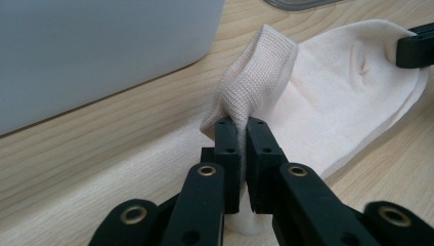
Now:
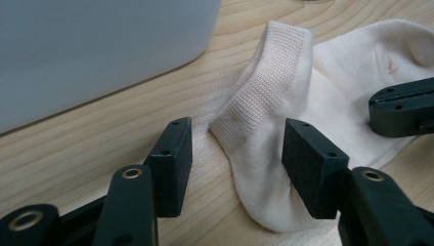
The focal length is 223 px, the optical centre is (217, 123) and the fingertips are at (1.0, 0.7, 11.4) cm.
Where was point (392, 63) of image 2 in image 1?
[365, 63]
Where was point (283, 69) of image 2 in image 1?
[267, 70]
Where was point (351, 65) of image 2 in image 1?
[319, 70]
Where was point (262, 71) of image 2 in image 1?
[251, 69]
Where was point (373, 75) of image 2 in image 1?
[341, 78]
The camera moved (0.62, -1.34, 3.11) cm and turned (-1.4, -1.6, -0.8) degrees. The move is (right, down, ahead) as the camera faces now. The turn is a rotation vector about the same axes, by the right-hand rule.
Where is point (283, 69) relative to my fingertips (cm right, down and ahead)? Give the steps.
Same point in image 1: (267, 70)
Lens distortion: small, but there's too little parallax to triangulate reliably
Depth by eye ≈ 10.3 cm
Right of the camera = (x - centre x) * depth / focal length = (283 - 217) * 10.3 / 223 = 3.0 cm
Down from the camera = (y - centre y) * depth / focal length = (69 - 123) * 10.3 / 223 = -2.5 cm
From the fingertips = (right, down, depth) - fingertips = (3.0, -2.5, 10.3) - (1.0, 0.7, 11.4) = (2.0, -3.2, -1.1) cm
Would closing now pinch that exact spot? no
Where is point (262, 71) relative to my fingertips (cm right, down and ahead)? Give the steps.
Same point in image 1: (251, 69)
Lens distortion: small
Without the rotation = (251, 69) rotated by (1.4, 1.6, 0.8) degrees = (258, 63)
Parallax in y = 63 - 71 = -8 px, too small to triangulate
Depth by eye ≈ 10.1 cm
Right of the camera = (x - centre x) * depth / focal length = (262 - 217) * 10.1 / 223 = 2.0 cm
Down from the camera = (y - centre y) * depth / focal length = (71 - 123) * 10.1 / 223 = -2.4 cm
From the fingertips = (right, down, depth) - fingertips = (2.0, -2.4, 10.1) - (1.0, 0.7, 11.4) = (1.0, -3.1, -1.3) cm
Would closing now pinch that exact spot? no
